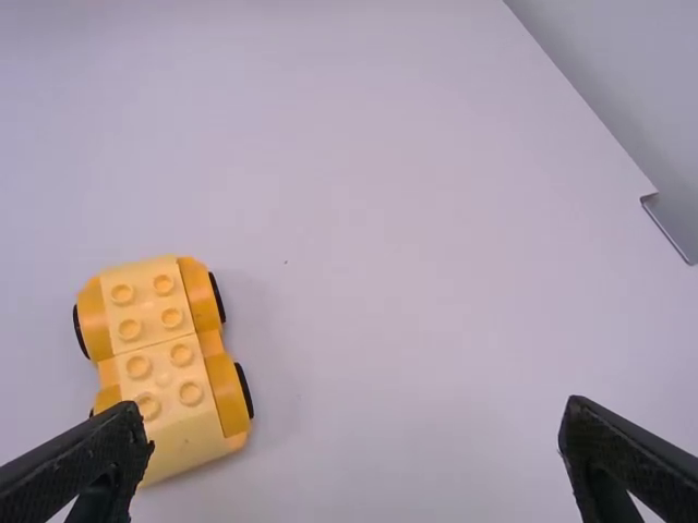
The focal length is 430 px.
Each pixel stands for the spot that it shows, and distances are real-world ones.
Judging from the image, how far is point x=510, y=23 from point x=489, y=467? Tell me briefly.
roughly 425 mm
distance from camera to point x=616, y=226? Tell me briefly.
Maybe 325 mm.
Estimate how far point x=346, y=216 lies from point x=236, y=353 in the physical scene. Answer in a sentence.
My estimate is 109 mm.
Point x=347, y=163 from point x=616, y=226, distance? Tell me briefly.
approx 212 mm
